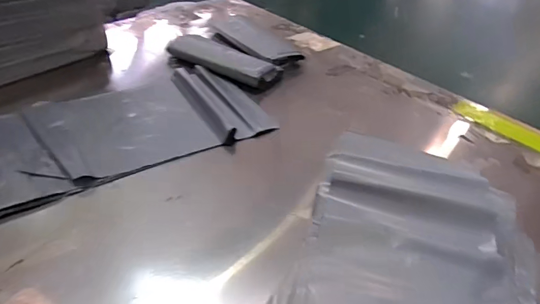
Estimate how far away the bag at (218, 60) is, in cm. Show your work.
Edge pixels: (171, 40), (274, 79)
True size ≈ 32.4 cm
Apparent size = √((274 − 171)² + (79 − 40)²) = 110 px
Focal length ≈ 400 px
Depth = focal length × true size ÷ apparent size = 400 × 32.4 ÷ 110 = 117.8 cm
